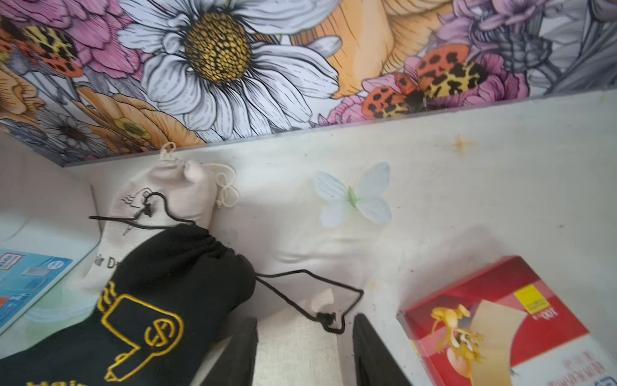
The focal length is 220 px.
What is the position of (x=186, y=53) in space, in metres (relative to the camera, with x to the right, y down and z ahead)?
(-0.164, -0.194, 0.304)

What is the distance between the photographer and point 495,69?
0.276 m

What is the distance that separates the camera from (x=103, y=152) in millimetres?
528

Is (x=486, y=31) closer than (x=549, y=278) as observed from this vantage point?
No

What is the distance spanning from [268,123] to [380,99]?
194 mm

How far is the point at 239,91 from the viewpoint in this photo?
0.348 metres

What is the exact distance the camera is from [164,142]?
472 mm

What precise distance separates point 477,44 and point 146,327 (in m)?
0.425

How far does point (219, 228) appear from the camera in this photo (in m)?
0.329

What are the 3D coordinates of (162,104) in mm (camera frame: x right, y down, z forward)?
(-251, -162, 387)

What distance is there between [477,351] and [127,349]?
0.843 feet

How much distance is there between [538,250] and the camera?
20.7 cm

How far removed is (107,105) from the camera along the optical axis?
39.7 centimetres

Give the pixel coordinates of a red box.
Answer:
(494, 317)

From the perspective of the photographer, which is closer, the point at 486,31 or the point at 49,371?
the point at 49,371

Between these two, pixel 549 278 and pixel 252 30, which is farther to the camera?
pixel 252 30

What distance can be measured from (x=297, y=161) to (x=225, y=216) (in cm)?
13.8

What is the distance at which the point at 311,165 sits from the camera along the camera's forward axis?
32.8cm
